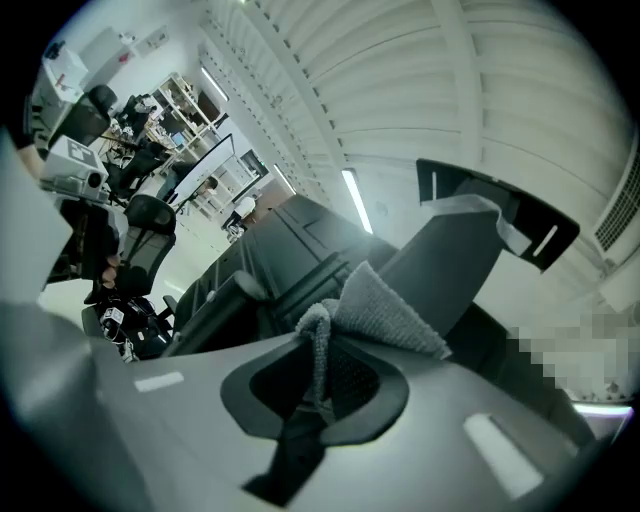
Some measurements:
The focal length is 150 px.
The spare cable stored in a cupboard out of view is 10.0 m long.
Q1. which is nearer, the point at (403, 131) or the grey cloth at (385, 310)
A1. The grey cloth at (385, 310).

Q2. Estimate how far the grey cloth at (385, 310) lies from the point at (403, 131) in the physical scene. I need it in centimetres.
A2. Roughly 165.6 cm.

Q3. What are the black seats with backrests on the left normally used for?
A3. They are normally used for sitting on while working at a desk.

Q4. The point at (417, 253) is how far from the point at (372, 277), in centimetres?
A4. Roughly 6.2 cm.

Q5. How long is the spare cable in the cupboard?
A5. 10.0 m

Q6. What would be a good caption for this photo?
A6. A tilted fisheye view of a bright workspace, with machinery up close and desks beyond.

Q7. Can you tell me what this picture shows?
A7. It shows a wide, tilted view of an indoor workspace with a grey textured cloth on dark equipment in front, office chairs and cluttered desks on the left, and a pale ribbed ceiling with strip lights above.

